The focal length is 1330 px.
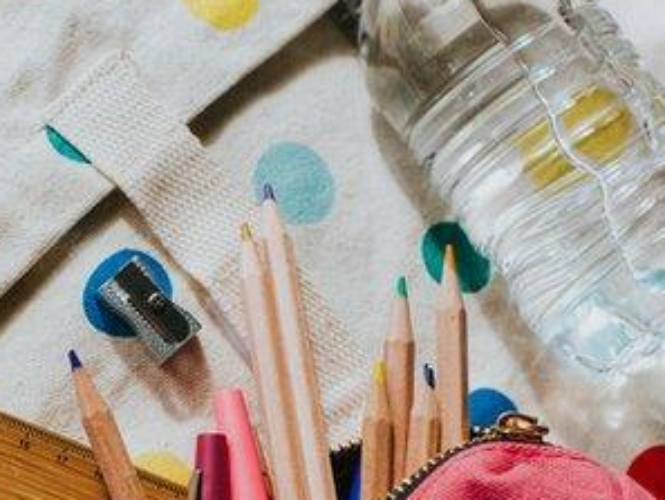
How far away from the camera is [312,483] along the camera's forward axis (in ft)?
1.51

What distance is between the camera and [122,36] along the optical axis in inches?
19.8

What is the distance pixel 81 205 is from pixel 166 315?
0.17 ft

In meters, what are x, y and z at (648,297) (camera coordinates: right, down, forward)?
(0.12, 0.02, 0.55)

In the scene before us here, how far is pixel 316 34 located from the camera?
539 mm

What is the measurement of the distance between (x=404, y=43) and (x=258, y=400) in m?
0.15

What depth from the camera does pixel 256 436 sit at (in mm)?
481

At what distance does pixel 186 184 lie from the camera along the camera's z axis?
0.49 meters

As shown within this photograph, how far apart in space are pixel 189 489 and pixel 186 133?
0.13 m

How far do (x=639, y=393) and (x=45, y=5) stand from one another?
261 millimetres

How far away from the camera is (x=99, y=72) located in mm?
491

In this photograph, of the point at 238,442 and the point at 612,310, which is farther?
the point at 612,310

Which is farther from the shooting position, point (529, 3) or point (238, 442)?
point (529, 3)

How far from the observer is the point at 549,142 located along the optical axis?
1.77 ft

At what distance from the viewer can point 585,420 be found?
1.69 feet

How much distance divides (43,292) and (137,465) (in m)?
0.07

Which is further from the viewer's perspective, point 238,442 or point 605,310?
point 605,310

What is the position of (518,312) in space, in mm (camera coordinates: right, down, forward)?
(67, 24, 522)

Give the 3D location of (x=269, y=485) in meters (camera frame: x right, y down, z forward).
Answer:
(-0.02, 0.08, 0.47)

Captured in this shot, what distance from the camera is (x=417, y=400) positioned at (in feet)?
1.57

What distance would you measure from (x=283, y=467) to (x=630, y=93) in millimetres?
200
